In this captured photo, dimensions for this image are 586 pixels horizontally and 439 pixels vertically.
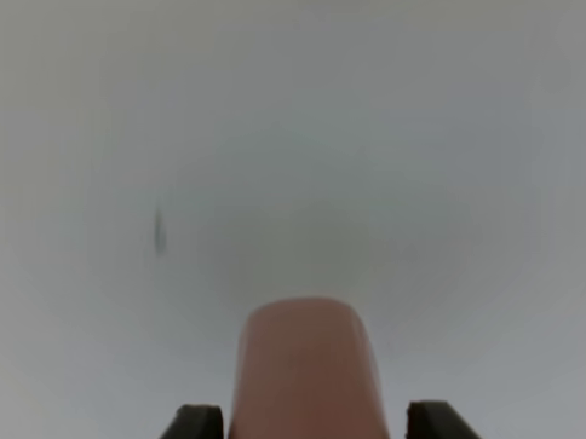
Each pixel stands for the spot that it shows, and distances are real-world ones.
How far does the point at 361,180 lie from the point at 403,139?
1.6 cm

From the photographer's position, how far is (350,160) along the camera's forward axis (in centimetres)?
19.6

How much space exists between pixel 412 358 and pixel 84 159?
4.20 inches

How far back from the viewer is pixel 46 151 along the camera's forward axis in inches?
7.55

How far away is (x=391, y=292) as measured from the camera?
206mm

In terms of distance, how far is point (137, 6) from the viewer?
0.184 metres

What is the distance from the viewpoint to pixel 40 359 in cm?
20.6

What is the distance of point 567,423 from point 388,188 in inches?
3.62

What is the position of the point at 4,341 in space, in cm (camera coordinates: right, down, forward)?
(-8.0, 3.4, 20.4)

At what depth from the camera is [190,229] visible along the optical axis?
19.9cm

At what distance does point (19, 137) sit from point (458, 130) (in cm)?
11.4

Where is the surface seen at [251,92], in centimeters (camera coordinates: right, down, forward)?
(-1.1, -3.3, 19.0)

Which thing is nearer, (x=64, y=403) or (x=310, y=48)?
(x=310, y=48)

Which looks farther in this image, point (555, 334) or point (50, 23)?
point (555, 334)

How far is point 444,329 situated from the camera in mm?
210

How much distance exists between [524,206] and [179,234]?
0.310ft

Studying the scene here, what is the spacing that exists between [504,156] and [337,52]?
5.3 centimetres

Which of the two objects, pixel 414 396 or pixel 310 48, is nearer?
pixel 310 48

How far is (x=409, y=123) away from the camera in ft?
0.639

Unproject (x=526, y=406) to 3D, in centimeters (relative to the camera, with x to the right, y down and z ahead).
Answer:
(6.9, 5.6, 21.7)

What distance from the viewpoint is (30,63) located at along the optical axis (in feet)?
0.611
